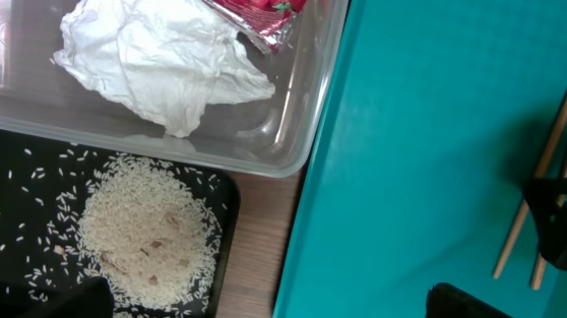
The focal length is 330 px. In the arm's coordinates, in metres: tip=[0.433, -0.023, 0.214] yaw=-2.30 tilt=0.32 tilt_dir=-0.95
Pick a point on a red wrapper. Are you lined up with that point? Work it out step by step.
Red wrapper: pixel (262, 15)
Where the gripper would land: (253, 183)
Offset right in the picture ≈ 0.006 m
Offset up in the picture ≈ 0.138 m
Picture right, in the arm's axes = (cos(yaw), sin(yaw)) = (cos(-2.30), sin(-2.30)) = (-0.666, -0.746)
Picture up, in the arm's axes = (-sin(yaw), cos(yaw)) = (0.746, -0.666)
Move = offset right × picture right + offset up × picture up = 0.006 × (-0.666, -0.746) + 0.138 × (0.746, -0.666) = (0.099, -0.096) m
Goal = tip + move = (0.433, -0.023) + (0.099, -0.096) = (0.532, -0.119) m
Length of the move = √(0.099² + (-0.096)²) = 0.138 m
Lined up (within 0.02 m)? 0.138 ≥ 0.02, so no
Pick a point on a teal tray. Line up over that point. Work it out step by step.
Teal tray: pixel (456, 63)
Where the gripper would land: (253, 183)
Offset right in the picture ≈ 0.188 m
Offset up in the picture ≈ 0.113 m
Picture right, in the arm's axes = (cos(yaw), sin(yaw)) = (cos(-2.30), sin(-2.30)) = (-0.666, -0.746)
Picture up, in the arm's axes = (-sin(yaw), cos(yaw)) = (0.746, -0.666)
Move = offset right × picture right + offset up × picture up = 0.188 × (-0.666, -0.746) + 0.113 × (0.746, -0.666) = (-0.041, -0.216) m
Goal = tip + move = (0.433, -0.023) + (-0.041, -0.216) = (0.392, -0.239) m
Length of the move = √((-0.041)² + (-0.216)²) = 0.220 m
Lined up before the move (within 0.02 m)? 0.220 ≥ 0.02, so no
